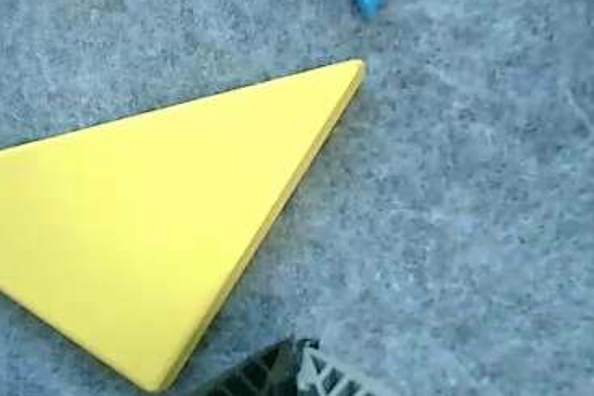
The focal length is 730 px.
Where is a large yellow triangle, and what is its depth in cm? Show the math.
Position in the image: (122, 226)
Opposite edges: (111, 122), (176, 373)
Span in the image = √((176 − 111)² + (373 − 122)²) = 259 px
Actual span ≈ 4.5 cm
Depth = focal length × actual span ÷ span in the image = 730 × 4.5 ÷ 259 = 12.7 cm
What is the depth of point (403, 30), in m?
0.130
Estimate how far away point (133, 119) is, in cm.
12.7
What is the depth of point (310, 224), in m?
0.130
